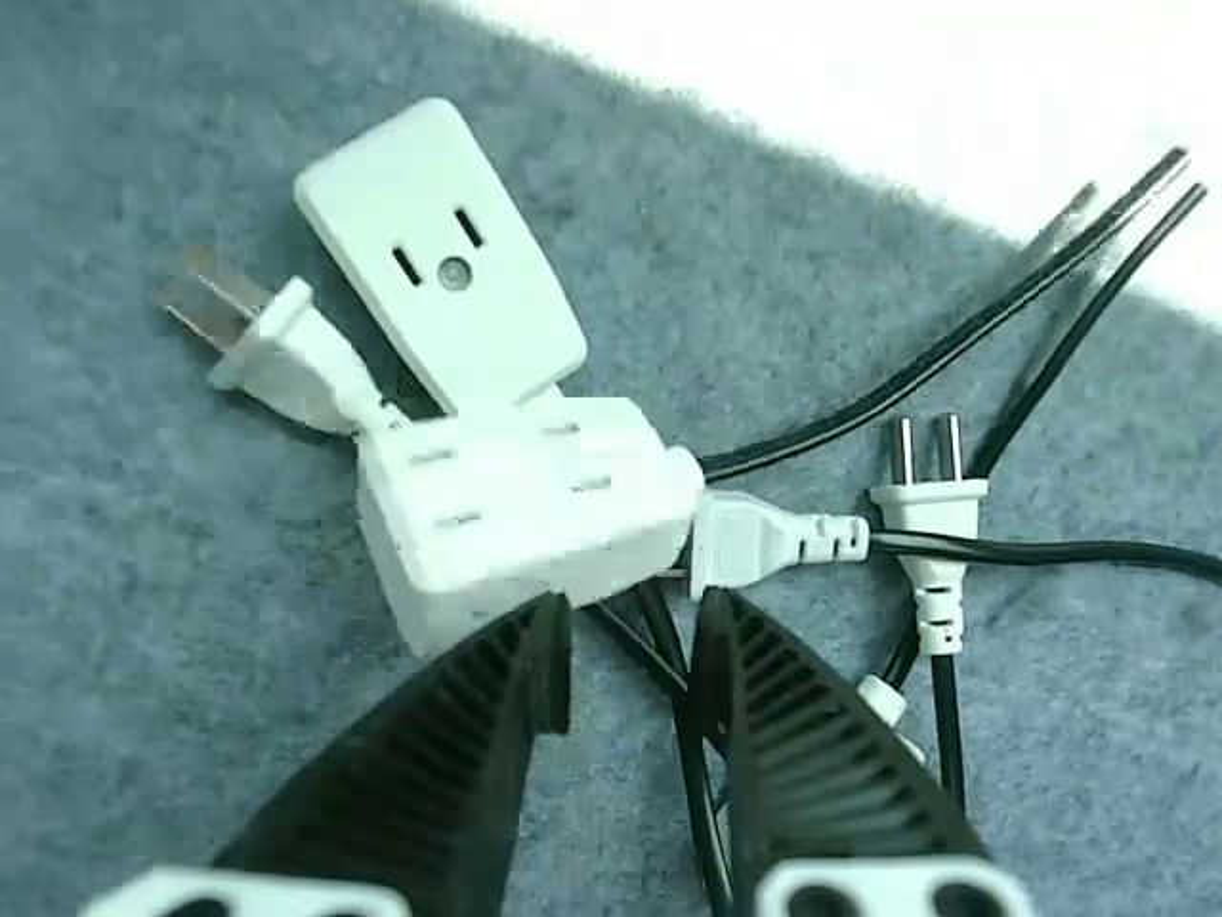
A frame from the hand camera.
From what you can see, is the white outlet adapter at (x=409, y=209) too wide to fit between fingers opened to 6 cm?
No.
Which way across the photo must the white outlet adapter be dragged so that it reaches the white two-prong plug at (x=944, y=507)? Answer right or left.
right
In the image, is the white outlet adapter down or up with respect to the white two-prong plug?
up
